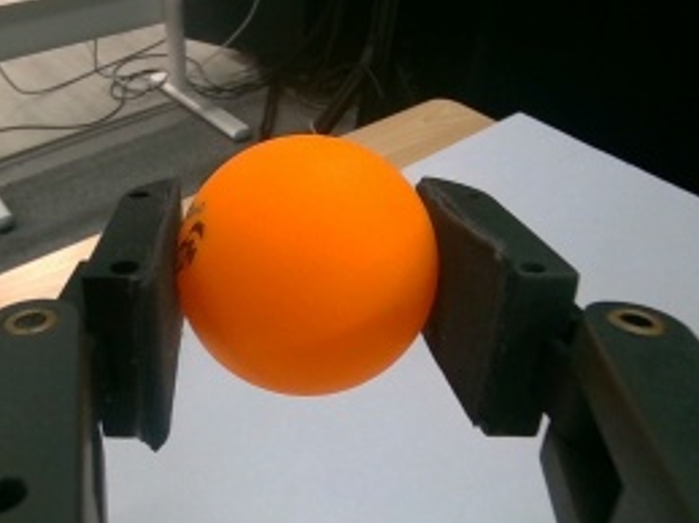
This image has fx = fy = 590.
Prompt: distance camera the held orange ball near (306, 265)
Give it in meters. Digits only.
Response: 0.09

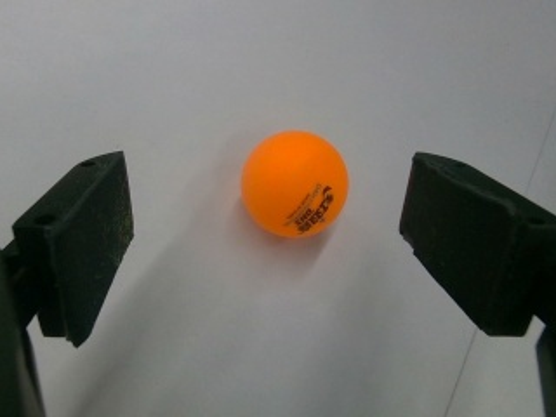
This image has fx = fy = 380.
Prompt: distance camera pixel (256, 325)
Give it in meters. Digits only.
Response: 0.14

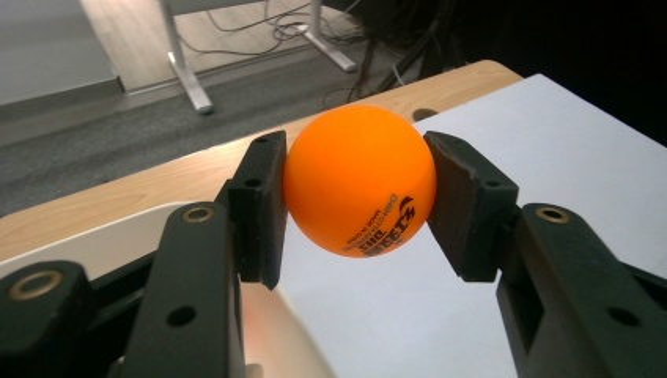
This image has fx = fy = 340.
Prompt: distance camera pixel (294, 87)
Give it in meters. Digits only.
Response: 1.72

